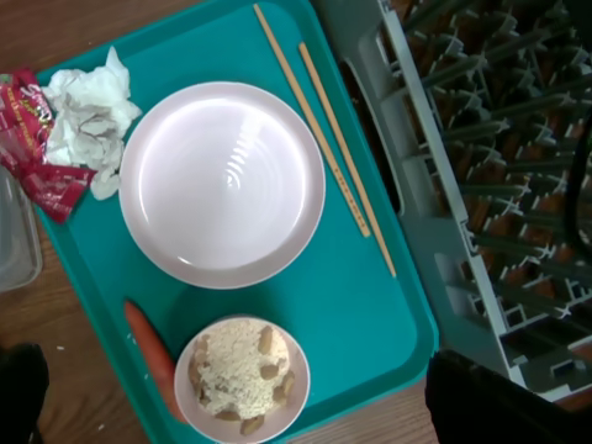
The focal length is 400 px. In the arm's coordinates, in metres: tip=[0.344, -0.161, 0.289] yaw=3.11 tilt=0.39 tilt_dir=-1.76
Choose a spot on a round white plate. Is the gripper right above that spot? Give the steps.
Round white plate: pixel (221, 184)
Where the gripper would land: (217, 235)
Offset right in the picture ≈ 0.003 m
Offset up in the picture ≈ 0.048 m
Picture right, in the arm's axes = (cos(yaw), sin(yaw)) = (cos(3.11), sin(3.11)) = (-1.000, 0.032)
Picture up, in the arm's axes = (-sin(yaw), cos(yaw)) = (-0.032, -1.000)
Move = offset right * picture right + offset up * picture up = 0.003 * (-1.000, 0.032) + 0.048 * (-0.032, -1.000) = (-0.005, -0.048) m
Goal = tip + move = (0.344, -0.161) + (-0.005, -0.048) = (0.339, -0.209) m
Distance to move = sqrt((-0.005)^2 + (-0.048)^2) = 0.048 m
Lined up (within 0.02 m)? 0.048 >= 0.02, so no
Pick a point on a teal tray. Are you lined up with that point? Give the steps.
Teal tray: pixel (385, 310)
Where the gripper would land: (217, 235)
Offset right in the picture ≈ 0.169 m
Offset up in the picture ≈ -0.075 m
Picture right, in the arm's axes = (cos(yaw), sin(yaw)) = (cos(3.11), sin(3.11)) = (-1.000, 0.032)
Picture up, in the arm's axes = (-sin(yaw), cos(yaw)) = (-0.032, -1.000)
Move = offset right * picture right + offset up * picture up = 0.169 * (-1.000, 0.032) + (-0.075) * (-0.032, -1.000) = (-0.167, 0.080) m
Goal = tip + move = (0.344, -0.161) + (-0.167, 0.080) = (0.177, -0.081) m
Distance to move = sqrt((-0.167)^2 + 0.080^2) = 0.185 m
Lined up (within 0.02 m)? 0.185 >= 0.02, so no
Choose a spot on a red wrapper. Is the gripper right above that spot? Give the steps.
Red wrapper: pixel (21, 137)
Where the gripper would land: (217, 235)
Offset right in the picture ≈ -0.170 m
Offset up in the picture ≈ 0.087 m
Picture right, in the arm's axes = (cos(yaw), sin(yaw)) = (cos(3.11), sin(3.11)) = (-1.000, 0.032)
Picture up, in the arm's axes = (-sin(yaw), cos(yaw)) = (-0.032, -1.000)
Move = offset right * picture right + offset up * picture up = -0.170 * (-1.000, 0.032) + 0.087 * (-0.032, -1.000) = (0.167, -0.092) m
Goal = tip + move = (0.344, -0.161) + (0.167, -0.092) = (0.511, -0.253) m
Distance to move = sqrt(0.167^2 + (-0.092)^2) = 0.191 m
Lined up (within 0.02 m)? 0.191 >= 0.02, so no
